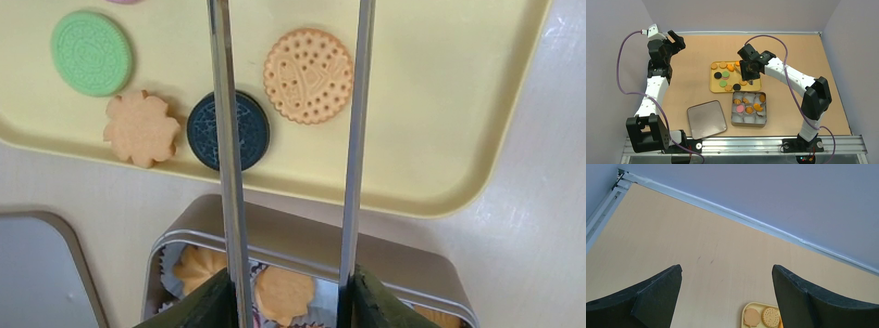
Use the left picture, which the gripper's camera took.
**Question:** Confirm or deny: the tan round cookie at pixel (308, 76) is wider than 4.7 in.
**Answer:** No

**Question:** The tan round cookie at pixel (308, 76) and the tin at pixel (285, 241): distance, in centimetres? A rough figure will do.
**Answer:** 9 cm

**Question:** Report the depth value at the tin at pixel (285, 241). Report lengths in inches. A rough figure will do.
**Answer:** 9 in

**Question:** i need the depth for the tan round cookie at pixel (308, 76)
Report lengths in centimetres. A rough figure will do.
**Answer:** 23 cm

